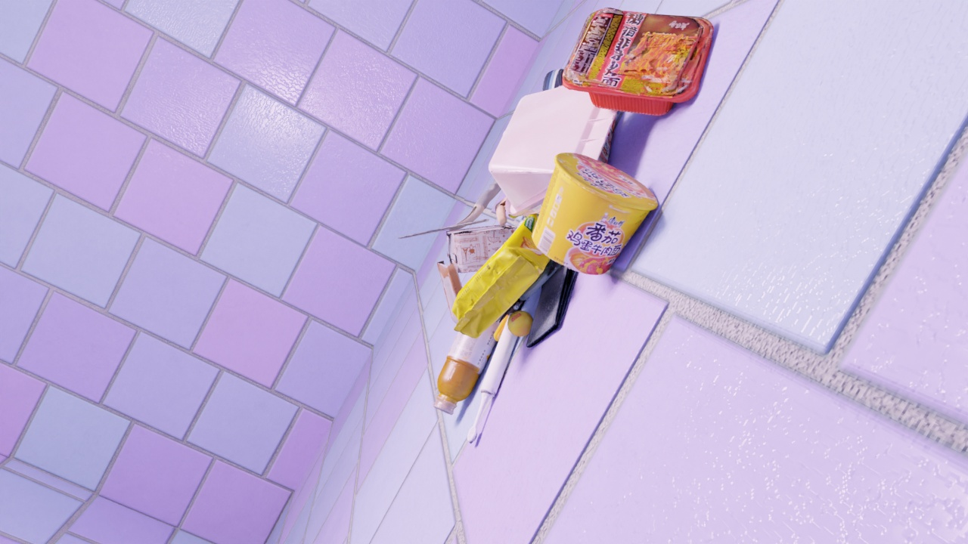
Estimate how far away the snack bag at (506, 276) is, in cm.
107.7
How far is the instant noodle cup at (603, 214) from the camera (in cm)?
86.8
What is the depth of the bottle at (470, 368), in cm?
121.4
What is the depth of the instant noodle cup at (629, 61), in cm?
98.4
